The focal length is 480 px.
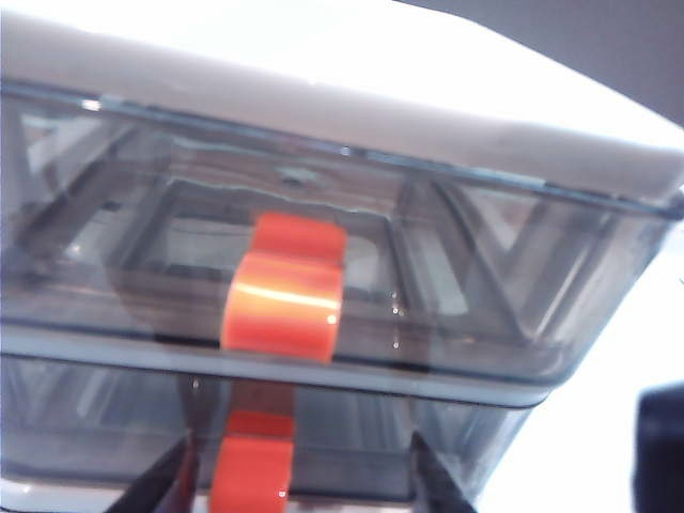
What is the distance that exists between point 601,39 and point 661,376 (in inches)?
11.11

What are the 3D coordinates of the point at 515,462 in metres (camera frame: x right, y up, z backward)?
(0.075, -0.093, -0.222)

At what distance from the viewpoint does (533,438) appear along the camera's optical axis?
236mm

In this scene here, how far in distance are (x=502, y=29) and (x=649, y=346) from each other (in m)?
0.27

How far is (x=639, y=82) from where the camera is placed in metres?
0.44

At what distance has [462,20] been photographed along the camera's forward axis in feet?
1.27

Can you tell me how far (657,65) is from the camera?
0.43 metres

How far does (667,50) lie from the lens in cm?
42.6

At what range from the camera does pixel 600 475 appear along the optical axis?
0.23 metres

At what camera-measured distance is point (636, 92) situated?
44.3cm

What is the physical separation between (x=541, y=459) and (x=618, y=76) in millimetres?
359

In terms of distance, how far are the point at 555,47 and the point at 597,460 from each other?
0.33m

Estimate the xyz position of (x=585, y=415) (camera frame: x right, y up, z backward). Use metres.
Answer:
(0.124, -0.084, -0.259)

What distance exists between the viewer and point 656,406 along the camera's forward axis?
27.6 centimetres

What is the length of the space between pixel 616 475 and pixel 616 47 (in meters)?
0.36

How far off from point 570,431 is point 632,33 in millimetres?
349

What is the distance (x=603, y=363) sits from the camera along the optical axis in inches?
11.92

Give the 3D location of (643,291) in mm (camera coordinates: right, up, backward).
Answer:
(242, -28, -403)
